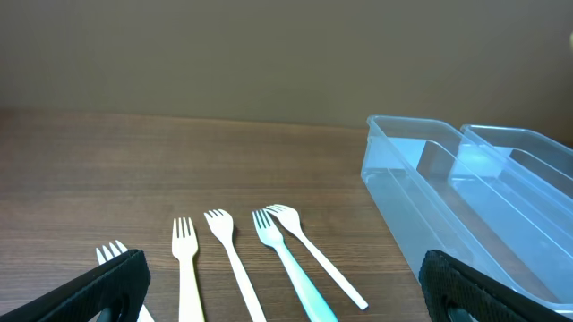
Cam view up-or-down from the tool axis for the fork located at (317,304): down
the fork located at (317,304) side relative to gripper (left/right): right
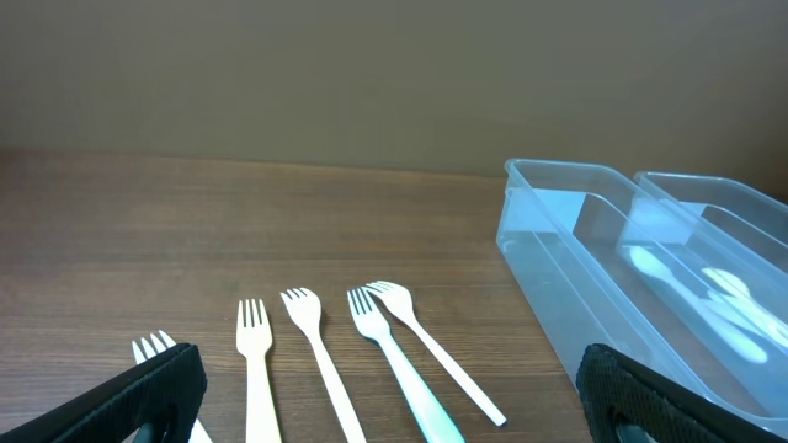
Cam view up-or-down from the tool axis for the fork located at (414,387): down
the fork located at (414,387) side relative to gripper (left/right): right
